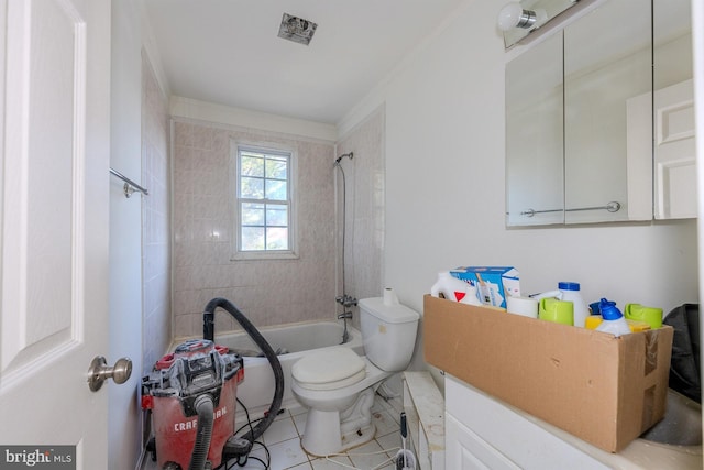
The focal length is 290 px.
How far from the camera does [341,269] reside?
112 inches

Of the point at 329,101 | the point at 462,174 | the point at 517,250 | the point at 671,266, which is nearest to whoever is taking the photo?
the point at 671,266

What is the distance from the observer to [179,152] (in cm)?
241

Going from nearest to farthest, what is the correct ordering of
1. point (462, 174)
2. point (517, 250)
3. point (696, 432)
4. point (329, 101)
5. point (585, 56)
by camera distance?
point (696, 432) < point (585, 56) < point (517, 250) < point (462, 174) < point (329, 101)

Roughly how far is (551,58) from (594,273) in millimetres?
757

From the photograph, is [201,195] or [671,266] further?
[201,195]

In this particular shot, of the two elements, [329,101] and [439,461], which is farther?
[329,101]

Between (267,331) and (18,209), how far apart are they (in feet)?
7.81

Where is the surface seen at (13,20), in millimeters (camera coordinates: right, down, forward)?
(-488, -310, 413)

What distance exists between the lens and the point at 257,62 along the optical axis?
190 centimetres

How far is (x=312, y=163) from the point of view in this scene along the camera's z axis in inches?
114

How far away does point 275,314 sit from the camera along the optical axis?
8.95 feet

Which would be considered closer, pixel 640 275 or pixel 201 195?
pixel 640 275

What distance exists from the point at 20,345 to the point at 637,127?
54.9 inches

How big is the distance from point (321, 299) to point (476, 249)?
1.92 metres

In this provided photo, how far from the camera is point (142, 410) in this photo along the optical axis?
1461mm

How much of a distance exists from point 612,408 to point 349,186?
236cm

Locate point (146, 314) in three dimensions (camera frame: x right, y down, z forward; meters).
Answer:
(-1.11, 0.43, 1.55)

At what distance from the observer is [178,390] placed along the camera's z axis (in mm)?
1241

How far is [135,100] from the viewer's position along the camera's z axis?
1.38m

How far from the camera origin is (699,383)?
60cm

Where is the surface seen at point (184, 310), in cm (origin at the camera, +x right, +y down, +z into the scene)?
(-142, 64, 241)

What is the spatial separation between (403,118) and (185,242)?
2.02 m
